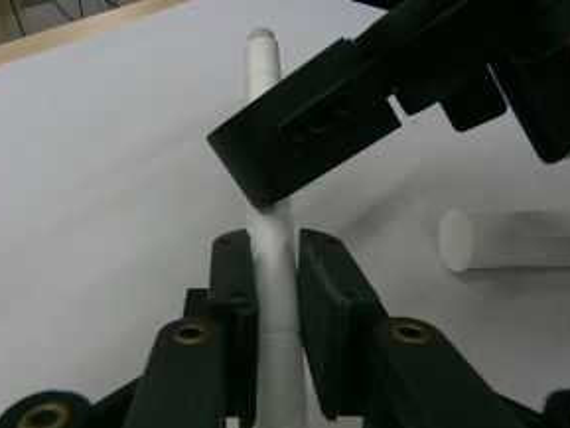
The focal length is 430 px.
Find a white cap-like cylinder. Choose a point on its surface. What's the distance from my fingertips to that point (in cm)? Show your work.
Where the fingertips would meet: at (274, 265), depth ≈ 11.4 cm
White cap-like cylinder: at (541, 237), depth ≈ 17.1 cm
Ahead = object depth − fingertip depth = 17.1 − 11.4 = 5.7 cm
Right of the fingertips ≈ 11.2 cm
Down from the fingertips ≈ -0.7 cm
Straight-line distance = √(ahead² + right² + down²) = √(5.7² + 11.2² + (-0.7)²) = 12.6 cm
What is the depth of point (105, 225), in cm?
21.2
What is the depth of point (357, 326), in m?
0.074
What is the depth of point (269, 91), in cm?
9.7
